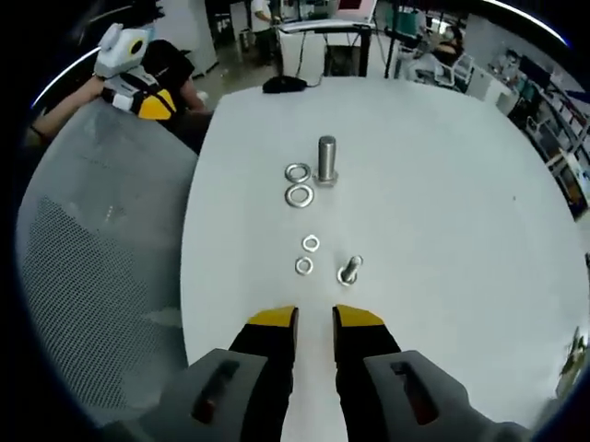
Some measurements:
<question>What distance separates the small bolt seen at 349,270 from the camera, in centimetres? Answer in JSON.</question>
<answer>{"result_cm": 15.2}</answer>
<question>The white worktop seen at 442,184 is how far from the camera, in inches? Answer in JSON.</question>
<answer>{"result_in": 9.8}</answer>
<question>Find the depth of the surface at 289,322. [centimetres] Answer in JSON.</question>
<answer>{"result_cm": 8.6}</answer>
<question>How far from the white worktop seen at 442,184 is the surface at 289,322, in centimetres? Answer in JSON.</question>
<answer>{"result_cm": 29.1}</answer>
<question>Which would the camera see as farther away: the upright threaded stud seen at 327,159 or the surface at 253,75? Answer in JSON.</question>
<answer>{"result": "surface at 253,75"}</answer>
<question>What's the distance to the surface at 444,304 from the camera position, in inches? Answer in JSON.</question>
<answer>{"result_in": 6.6}</answer>
